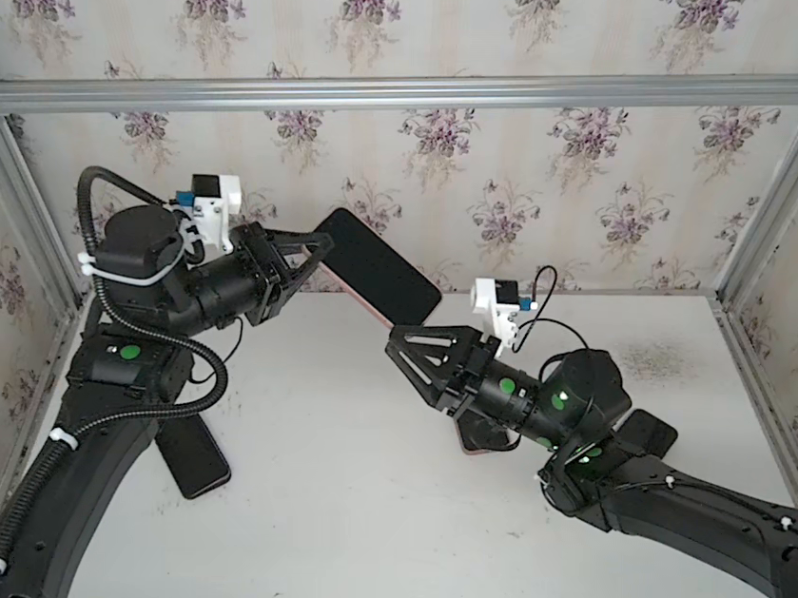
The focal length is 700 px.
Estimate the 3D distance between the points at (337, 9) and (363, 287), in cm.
48.2
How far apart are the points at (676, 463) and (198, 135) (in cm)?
88.6
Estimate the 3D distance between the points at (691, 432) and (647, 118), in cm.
48.1
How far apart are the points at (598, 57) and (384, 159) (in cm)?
34.7
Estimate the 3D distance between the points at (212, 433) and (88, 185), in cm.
54.1
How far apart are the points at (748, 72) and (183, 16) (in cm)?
80.6
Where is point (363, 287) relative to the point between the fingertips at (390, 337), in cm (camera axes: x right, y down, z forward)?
-2.7, -5.0, -0.9
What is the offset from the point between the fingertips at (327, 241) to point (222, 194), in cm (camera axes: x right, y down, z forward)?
-10.0, -4.0, -3.3
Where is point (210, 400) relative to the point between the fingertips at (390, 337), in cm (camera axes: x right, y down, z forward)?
-14.5, 5.5, -15.6
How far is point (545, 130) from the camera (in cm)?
108.3
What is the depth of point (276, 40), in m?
0.98
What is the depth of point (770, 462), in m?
1.04
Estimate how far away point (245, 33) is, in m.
0.98
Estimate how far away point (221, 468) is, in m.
0.99
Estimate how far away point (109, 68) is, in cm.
101.4
